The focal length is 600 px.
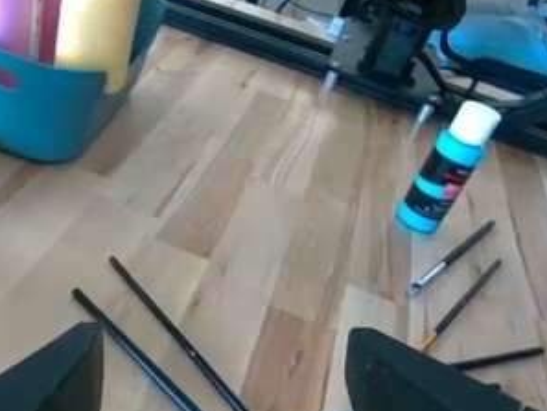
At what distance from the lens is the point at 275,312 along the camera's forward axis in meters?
0.360

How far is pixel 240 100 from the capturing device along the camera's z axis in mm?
594

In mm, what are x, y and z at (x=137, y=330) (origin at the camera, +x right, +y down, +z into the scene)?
(-73, 67, 310)

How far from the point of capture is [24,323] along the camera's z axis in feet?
0.943

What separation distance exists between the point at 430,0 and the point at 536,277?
30.6 cm

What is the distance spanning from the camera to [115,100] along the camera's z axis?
0.459 metres

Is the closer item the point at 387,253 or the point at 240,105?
the point at 387,253

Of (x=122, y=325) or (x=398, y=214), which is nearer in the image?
(x=122, y=325)

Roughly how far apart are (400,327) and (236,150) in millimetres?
205

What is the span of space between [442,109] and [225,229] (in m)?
0.374

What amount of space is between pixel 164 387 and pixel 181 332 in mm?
43

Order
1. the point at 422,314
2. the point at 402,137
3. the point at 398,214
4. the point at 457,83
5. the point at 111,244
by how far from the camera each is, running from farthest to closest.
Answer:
the point at 457,83, the point at 402,137, the point at 398,214, the point at 422,314, the point at 111,244

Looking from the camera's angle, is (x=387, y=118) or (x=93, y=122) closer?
(x=93, y=122)

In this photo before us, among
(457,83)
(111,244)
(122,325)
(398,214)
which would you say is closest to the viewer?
(122,325)

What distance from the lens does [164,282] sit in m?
0.348

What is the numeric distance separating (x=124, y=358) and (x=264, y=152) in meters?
0.267

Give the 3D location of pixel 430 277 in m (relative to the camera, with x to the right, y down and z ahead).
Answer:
(0.107, 0.051, 0.435)

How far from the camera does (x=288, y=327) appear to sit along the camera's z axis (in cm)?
35.3

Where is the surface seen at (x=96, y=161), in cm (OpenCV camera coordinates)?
(-13.0, -3.3, 42.9)

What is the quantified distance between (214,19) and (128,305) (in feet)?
1.574

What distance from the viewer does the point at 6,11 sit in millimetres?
353

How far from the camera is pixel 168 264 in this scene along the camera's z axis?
0.363 metres

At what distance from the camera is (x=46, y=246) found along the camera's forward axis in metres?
0.341
